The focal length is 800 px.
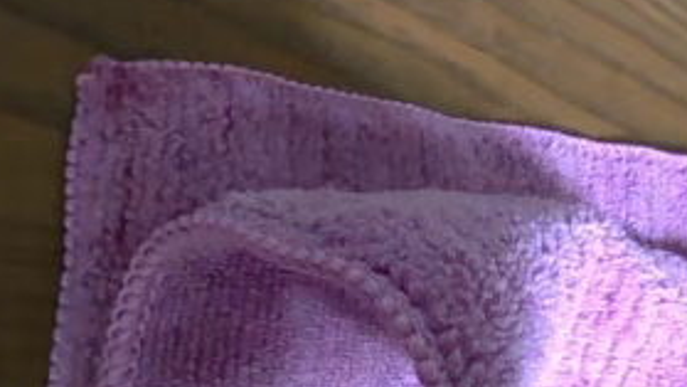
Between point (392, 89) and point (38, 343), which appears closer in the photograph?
point (38, 343)

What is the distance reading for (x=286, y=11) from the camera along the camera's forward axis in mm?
156

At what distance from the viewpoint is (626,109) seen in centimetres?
21.7

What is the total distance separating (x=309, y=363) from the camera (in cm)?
14.0

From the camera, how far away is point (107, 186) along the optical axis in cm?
13.4

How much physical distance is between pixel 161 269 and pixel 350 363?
38 mm

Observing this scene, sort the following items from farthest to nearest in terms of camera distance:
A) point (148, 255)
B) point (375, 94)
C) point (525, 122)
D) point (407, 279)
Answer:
point (525, 122)
point (375, 94)
point (148, 255)
point (407, 279)

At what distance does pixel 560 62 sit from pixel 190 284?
0.385 ft

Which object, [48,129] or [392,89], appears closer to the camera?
[48,129]

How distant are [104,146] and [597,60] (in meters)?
0.134

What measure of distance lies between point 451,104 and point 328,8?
0.036 metres

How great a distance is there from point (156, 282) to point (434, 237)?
0.044 metres

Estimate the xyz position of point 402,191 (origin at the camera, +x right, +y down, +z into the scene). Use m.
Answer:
(0.012, -0.001, 0.162)

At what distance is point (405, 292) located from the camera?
0.107 metres

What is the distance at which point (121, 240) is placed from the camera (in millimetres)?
134

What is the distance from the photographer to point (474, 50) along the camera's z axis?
18.4 centimetres

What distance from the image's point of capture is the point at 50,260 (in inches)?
5.06

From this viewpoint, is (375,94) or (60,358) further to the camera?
(375,94)

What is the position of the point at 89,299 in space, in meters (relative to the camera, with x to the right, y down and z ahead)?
(-0.039, 0.016, 0.130)

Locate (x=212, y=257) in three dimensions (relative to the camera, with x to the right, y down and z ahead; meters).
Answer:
(-0.020, 0.010, 0.130)

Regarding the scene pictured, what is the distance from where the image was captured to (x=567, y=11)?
205 millimetres

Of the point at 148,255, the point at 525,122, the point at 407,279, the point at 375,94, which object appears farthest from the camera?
the point at 525,122
